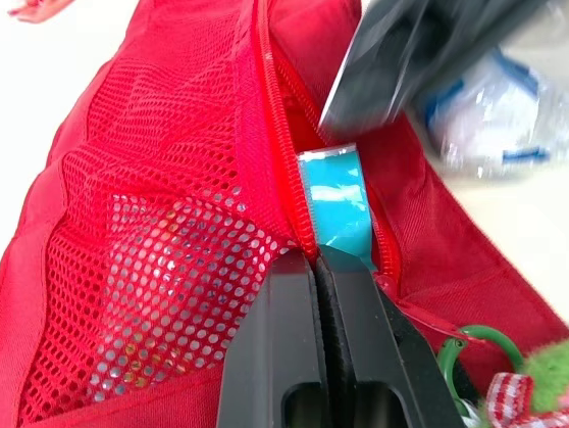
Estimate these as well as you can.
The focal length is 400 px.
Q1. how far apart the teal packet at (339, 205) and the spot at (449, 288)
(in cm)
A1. Best guess: 4.0 centimeters.

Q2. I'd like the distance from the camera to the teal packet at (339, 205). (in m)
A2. The depth is 0.118 meters.

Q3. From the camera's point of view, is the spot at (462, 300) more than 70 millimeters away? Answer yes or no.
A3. Yes

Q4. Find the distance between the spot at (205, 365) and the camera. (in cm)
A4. The spot at (205, 365) sits about 10.3 centimeters away.

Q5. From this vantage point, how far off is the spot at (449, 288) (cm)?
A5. Approximately 11.7 centimeters.

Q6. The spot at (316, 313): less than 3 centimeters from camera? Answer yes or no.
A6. No

